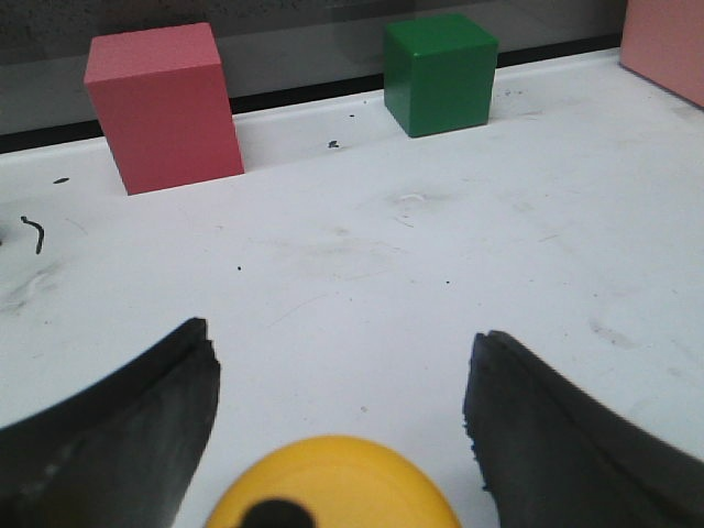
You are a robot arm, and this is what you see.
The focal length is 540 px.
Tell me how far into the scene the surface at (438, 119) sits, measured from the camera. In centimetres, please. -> 29.8
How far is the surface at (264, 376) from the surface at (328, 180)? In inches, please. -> 4.8
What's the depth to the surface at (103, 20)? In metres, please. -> 0.283
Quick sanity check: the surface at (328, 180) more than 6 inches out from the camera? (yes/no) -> yes
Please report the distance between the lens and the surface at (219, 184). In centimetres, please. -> 27.5
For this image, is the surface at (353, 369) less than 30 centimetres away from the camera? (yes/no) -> yes
